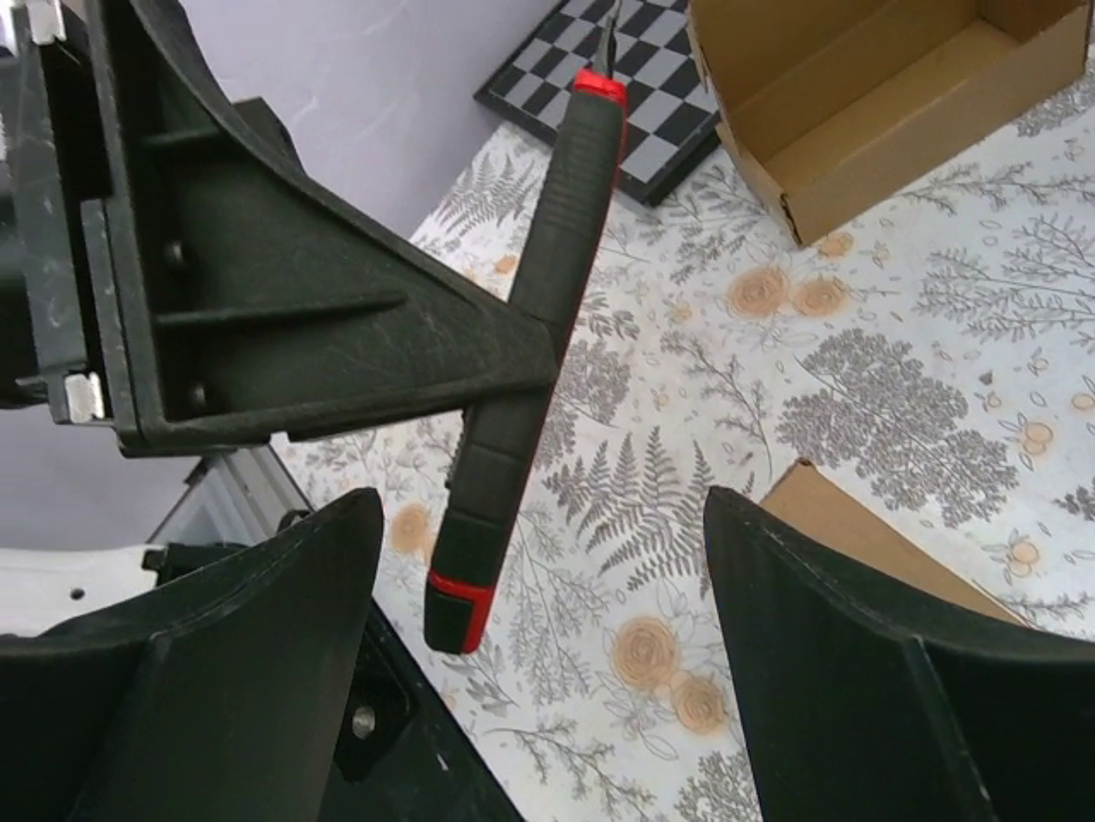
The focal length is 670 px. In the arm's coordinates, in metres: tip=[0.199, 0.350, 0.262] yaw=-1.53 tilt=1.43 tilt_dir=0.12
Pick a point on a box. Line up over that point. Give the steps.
Box: at (846, 95)
Where the gripper would land: (806, 677)
Gap right in the picture: about 0.102 m
Gap up in the picture: about 0.363 m
Picture right, in the arm's axes = (cos(yaw), sin(yaw)) = (cos(-1.53), sin(-1.53)) = (0.041, -0.999)
Picture up, in the arm's axes = (-sin(yaw), cos(yaw)) = (0.999, 0.041)
Move = gap right * picture right + gap up * picture up = 0.102 * (0.041, -0.999) + 0.363 * (0.999, 0.041) = (0.367, -0.087) m
New position = tip + move = (0.199, 0.350) + (0.367, -0.087) = (0.566, 0.263) m
Distance to move = sqrt(0.367^2 + (-0.087)^2) = 0.377 m
Lined up to begin with (within 0.02 m)? 0.377 >= 0.02, so no
